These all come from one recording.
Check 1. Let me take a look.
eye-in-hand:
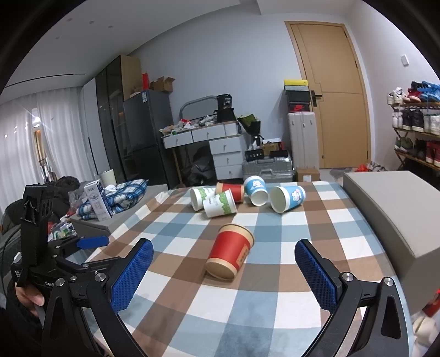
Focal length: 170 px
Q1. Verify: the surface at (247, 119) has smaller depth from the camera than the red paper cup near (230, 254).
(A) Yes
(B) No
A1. B

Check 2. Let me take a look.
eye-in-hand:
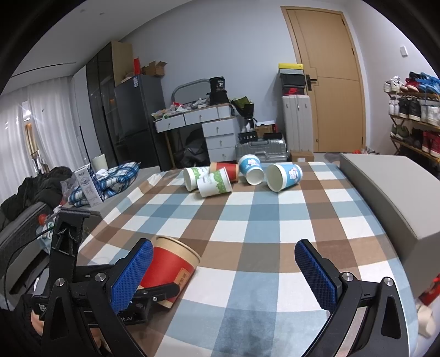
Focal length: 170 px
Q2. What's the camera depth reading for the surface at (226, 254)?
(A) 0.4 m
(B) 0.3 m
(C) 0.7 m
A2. B

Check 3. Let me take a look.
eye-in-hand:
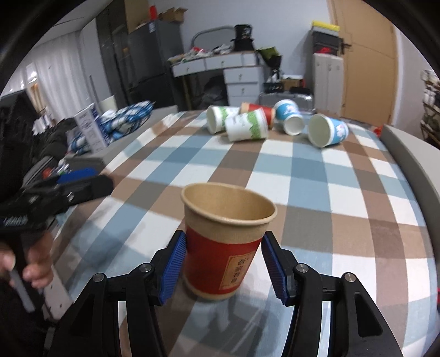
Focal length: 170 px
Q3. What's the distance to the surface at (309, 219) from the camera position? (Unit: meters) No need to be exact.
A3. 0.2 m

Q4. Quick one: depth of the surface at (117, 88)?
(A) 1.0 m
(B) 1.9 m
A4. B

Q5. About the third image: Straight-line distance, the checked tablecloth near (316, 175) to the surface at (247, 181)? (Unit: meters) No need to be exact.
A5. 0.1 m

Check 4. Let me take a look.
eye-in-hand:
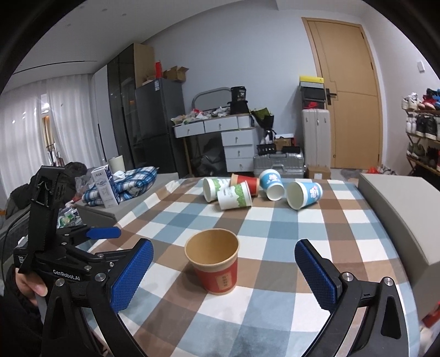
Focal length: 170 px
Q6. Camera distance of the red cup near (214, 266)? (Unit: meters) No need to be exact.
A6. 0.2 m

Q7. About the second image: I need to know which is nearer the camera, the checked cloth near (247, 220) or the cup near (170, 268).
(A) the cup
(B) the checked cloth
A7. A

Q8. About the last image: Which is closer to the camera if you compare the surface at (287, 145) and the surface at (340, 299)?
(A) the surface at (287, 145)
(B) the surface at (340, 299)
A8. B

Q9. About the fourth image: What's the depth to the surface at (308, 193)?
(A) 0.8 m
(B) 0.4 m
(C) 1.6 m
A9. B

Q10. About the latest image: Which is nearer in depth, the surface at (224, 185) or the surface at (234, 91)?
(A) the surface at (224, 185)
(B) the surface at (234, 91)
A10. A

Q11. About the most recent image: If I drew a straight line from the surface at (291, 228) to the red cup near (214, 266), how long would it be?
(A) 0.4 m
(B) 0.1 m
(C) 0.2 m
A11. C

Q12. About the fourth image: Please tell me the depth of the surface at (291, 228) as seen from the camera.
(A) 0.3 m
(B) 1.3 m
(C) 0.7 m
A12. A

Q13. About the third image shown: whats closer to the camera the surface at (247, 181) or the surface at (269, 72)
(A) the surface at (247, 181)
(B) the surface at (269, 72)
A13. A

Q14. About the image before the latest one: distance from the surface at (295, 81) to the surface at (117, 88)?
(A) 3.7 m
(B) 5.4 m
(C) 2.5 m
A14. C

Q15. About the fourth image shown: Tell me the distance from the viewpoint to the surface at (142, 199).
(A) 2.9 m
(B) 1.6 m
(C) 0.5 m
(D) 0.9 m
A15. C

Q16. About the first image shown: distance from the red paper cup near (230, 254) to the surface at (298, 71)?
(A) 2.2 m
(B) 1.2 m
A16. A

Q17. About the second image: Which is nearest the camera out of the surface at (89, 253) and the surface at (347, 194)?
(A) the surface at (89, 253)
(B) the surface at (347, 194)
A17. A

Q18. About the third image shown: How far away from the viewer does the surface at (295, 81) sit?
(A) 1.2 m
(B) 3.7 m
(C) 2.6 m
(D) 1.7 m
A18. A

